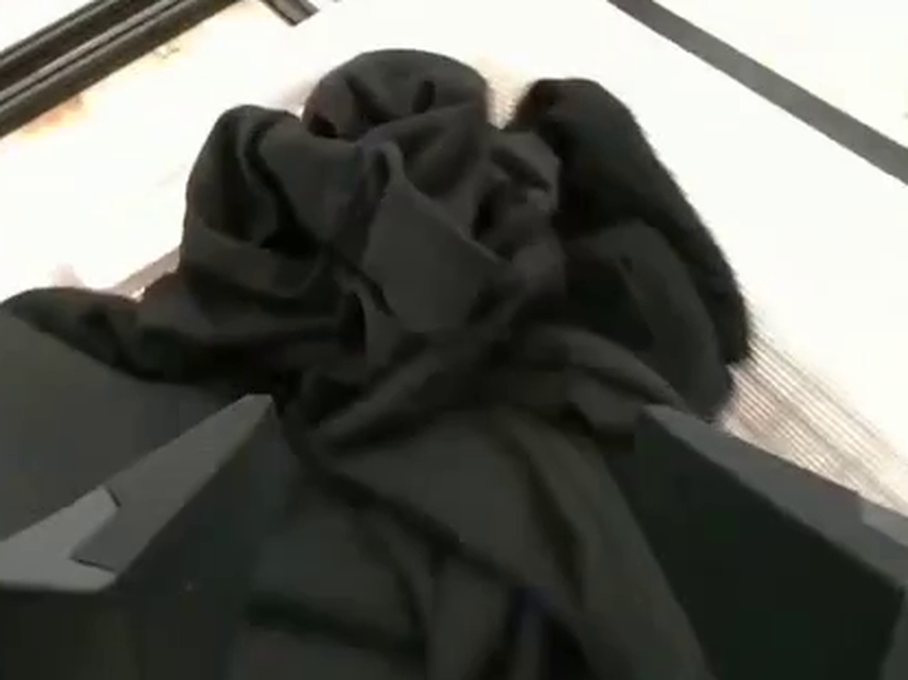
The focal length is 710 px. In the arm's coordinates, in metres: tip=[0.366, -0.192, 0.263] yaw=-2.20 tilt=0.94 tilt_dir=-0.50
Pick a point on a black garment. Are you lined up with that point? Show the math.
Black garment: pixel (456, 280)
Spot straight below the gripper: (512, 651)
Error right in the picture: about -0.004 m
Error up in the picture: about 0.074 m
Picture right, in the arm's axes = (cos(yaw), sin(yaw)) = (cos(-2.20), sin(-2.20)) = (-0.589, -0.808)
Picture up, in the arm's axes = (-sin(yaw), cos(yaw)) = (0.808, -0.589)
Move = error right * picture right + error up * picture up = -0.004 * (-0.589, -0.808) + 0.074 * (0.808, -0.589) = (0.062, -0.040) m
New position = tip + move = (0.366, -0.192) + (0.062, -0.040) = (0.428, -0.232) m
Distance to move = sqrt(0.062^2 + (-0.040)^2) = 0.074 m
Lined up (within 0.02 m)? 0.074 >= 0.02, so no
